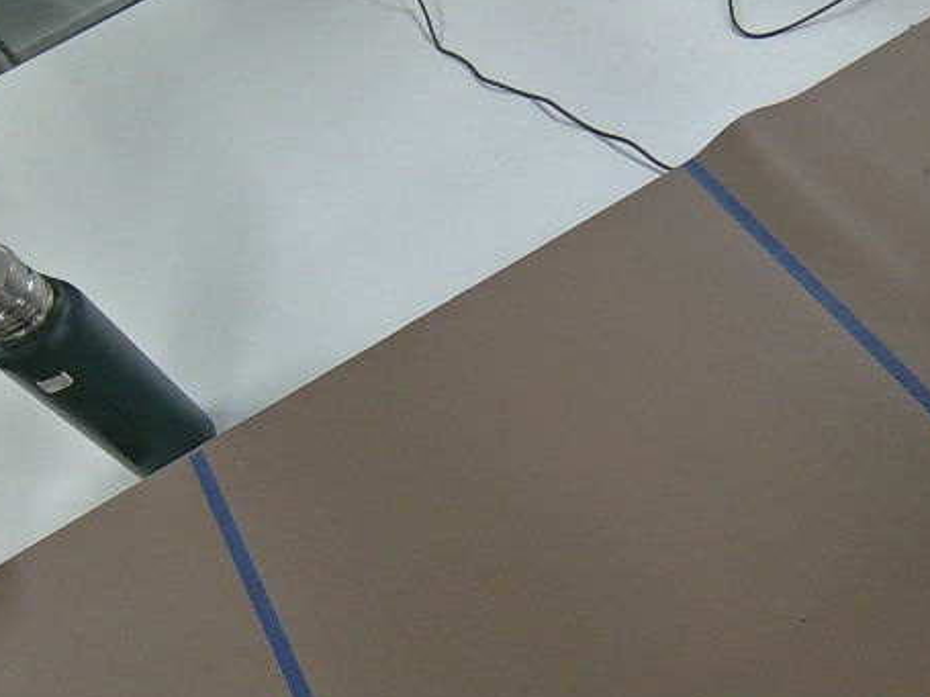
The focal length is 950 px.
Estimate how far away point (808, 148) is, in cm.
67.8
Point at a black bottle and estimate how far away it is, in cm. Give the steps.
Location: (84, 379)
Opposite edges: (36, 398), (110, 321)
Size in the image = sqrt((110 - 36)^2 + (398 - 321)^2) = 107 px
True size: about 6.8 cm
Depth = focal length * true size / size in the image = 950 * 6.8 / 107 = 60.4 cm
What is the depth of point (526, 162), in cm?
86.0
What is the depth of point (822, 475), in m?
0.559
